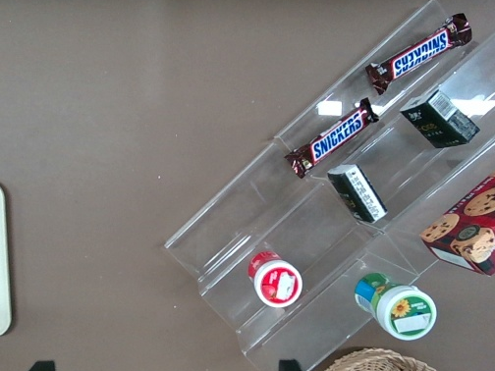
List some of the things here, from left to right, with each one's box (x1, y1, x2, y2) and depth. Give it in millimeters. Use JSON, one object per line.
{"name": "white red-labeled container", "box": [248, 250, 302, 307], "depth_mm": 409}
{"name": "chocolate bar", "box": [285, 98, 378, 178], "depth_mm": 512}
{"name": "white green-labeled jar", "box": [355, 273, 437, 341], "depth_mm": 379}

